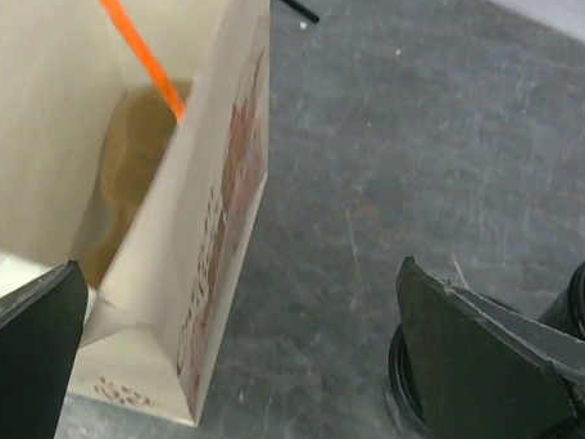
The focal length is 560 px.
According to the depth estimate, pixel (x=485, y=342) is 99 millimeters from the camera.
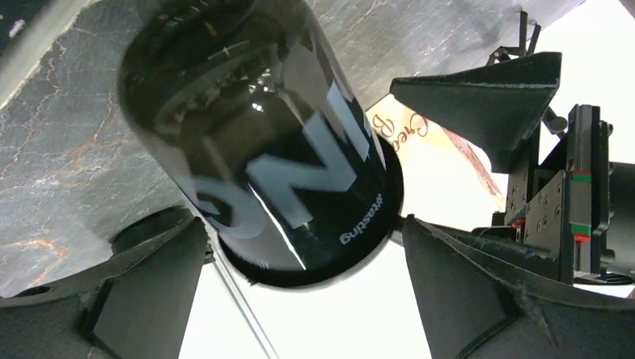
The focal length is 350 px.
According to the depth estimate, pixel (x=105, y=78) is 128 millimeters from the camera.
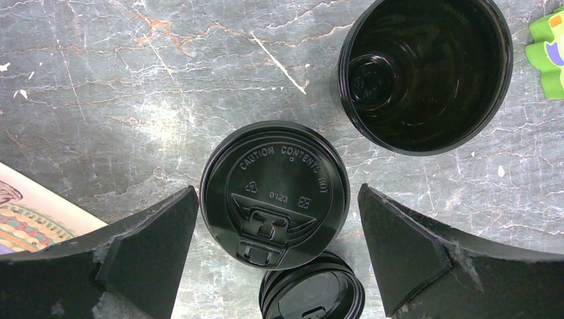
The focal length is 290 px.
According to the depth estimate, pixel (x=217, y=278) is 284 millimeters from the camera.
